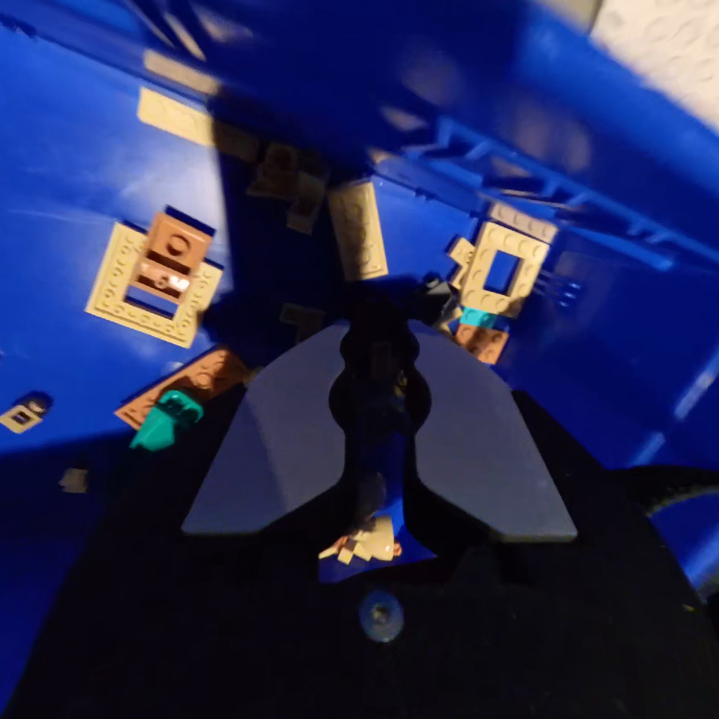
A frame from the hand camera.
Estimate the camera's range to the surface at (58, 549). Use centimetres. 17.3 centimetres
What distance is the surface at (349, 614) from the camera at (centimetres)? 5.1 centimetres
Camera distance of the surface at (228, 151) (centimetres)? 11.7 centimetres
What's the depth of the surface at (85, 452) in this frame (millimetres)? 159 millimetres
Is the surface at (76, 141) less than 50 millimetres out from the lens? No
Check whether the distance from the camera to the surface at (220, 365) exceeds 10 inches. No
